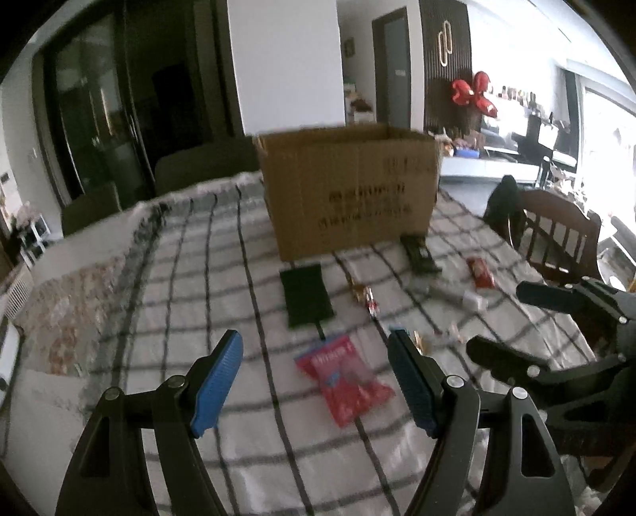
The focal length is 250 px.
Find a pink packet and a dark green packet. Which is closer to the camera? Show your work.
Pink packet: at (344, 377), depth ≈ 18.6 cm
Dark green packet: at (305, 294), depth ≈ 27.5 cm
Comparison: 18.6 < 27.5
Closer to the camera: pink packet
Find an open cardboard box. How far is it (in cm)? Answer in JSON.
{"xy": [350, 191], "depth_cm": 27.4}
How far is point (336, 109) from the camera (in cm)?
120.0
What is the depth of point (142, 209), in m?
0.57
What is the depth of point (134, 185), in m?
1.28
